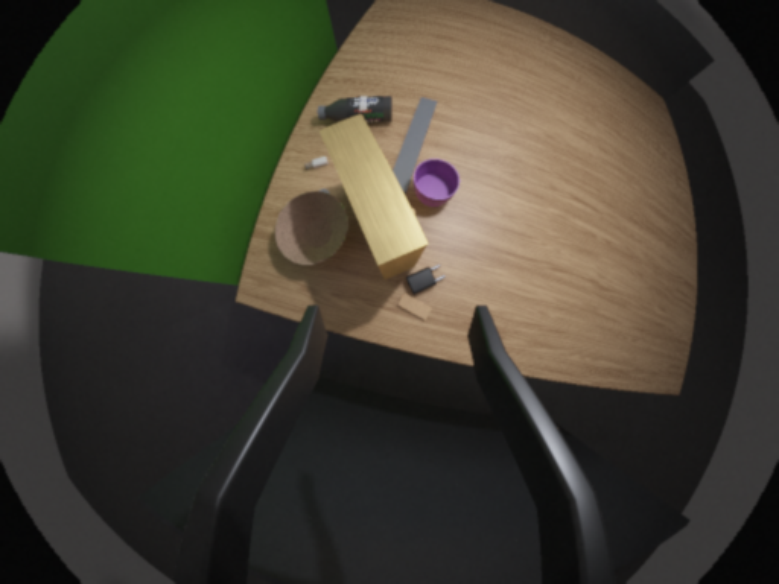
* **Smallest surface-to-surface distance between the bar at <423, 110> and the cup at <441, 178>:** 11 millimetres
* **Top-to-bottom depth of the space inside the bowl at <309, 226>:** 43 millimetres
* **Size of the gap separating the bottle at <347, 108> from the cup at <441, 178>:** 122 millimetres
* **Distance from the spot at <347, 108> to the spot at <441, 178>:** 216 millimetres
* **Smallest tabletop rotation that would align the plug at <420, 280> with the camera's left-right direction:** 25°
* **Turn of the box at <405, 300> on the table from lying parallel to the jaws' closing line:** 29°
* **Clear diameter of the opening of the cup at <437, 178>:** 70 millimetres
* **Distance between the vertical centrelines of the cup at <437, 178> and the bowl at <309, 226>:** 210 millimetres
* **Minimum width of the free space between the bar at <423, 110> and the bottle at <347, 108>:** 34 millimetres
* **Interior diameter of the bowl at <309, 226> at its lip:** 116 millimetres
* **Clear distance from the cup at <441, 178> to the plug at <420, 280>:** 97 millimetres
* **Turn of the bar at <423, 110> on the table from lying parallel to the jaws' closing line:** 72°
